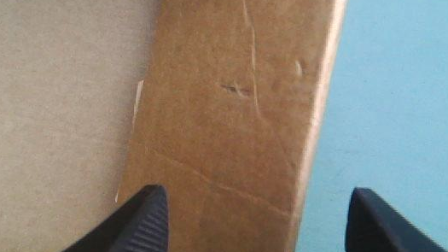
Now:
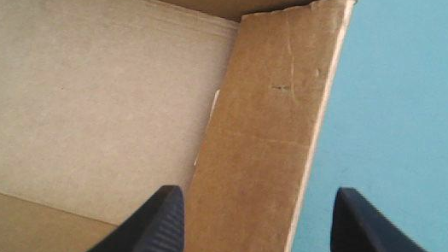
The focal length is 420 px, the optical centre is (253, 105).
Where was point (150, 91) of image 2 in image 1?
[35, 84]
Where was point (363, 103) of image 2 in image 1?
[362, 74]
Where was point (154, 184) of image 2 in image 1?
[62, 224]
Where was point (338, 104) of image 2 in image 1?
hidden
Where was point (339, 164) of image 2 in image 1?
[331, 165]
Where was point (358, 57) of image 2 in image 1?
[354, 3]
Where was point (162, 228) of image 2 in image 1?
on the gripper
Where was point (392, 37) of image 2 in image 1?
out of view
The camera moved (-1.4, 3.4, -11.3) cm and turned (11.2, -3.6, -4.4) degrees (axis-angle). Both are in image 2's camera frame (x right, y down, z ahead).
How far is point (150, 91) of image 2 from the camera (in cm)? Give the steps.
In image 1: (35, 84)
Lens distortion: small
Without the rotation = (35, 84) rotated by (-11.2, 3.6, 4.4) degrees = (65, 151)
Shift in x = 65 - 150 = -85 px
Pixels from centre = 65 - 253 = -188 px
Depth = (focal length * move right - pixels from centre * move ahead) / shift = (420 * (-1.4) - (-188) * (-11.3)) / (-85) = (-588 - 2124.4) / (-85) = -2712.4 / (-85) = 31.9 cm
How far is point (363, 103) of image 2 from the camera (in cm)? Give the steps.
In image 1: (362, 74)
Lens distortion: small
Without the rotation = (362, 74) rotated by (-11.2, 3.6, 4.4) degrees = (390, 166)
Shift in y = 166 - 103 = 63 px
Pixels from centre = 166 - 105 = 61 px
Depth = (focal length * move down - pixels from centre * move ahead) / shift = (420 * 3.4 - 61 * (-11.3)) / 63 = (1428 - (-689.3)) / 63 = 2117.3 / 63 = 33.6 cm
